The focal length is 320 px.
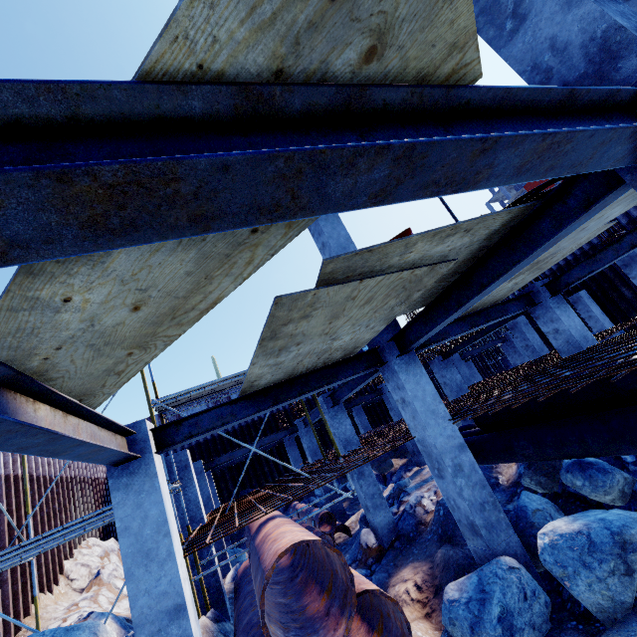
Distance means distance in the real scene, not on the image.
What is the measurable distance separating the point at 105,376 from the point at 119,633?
10974mm

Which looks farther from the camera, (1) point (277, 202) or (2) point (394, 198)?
(2) point (394, 198)

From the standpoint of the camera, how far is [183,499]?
8680 millimetres

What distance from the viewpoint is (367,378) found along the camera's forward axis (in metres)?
7.75

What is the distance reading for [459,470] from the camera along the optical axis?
570 cm

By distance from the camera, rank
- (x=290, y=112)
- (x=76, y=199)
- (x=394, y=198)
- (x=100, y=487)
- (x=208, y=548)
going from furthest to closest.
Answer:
(x=100, y=487) → (x=208, y=548) → (x=394, y=198) → (x=290, y=112) → (x=76, y=199)

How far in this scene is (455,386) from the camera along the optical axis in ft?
40.2

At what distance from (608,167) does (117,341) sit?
3733 millimetres

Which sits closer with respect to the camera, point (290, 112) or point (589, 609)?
point (290, 112)

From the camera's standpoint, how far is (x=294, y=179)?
1151 mm

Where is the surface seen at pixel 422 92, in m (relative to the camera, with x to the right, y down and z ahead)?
(0.48, -1.05, 1.48)

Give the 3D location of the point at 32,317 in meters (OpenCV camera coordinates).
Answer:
(-1.59, -0.01, 1.77)

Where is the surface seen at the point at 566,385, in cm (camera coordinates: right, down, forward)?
(304, 82, 390)

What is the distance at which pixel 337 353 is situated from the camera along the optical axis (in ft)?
18.7

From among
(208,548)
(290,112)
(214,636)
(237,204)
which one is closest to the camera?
(237,204)

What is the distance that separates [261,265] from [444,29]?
1.54 meters

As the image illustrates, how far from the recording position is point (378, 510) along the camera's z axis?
382 inches

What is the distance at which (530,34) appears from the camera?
288 cm

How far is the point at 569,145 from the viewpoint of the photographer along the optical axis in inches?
68.7

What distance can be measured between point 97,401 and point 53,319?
169 centimetres

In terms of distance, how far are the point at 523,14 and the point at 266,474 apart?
24592 millimetres

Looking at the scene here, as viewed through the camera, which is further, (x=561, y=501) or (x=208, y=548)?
(x=208, y=548)

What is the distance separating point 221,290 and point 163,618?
14.6 feet
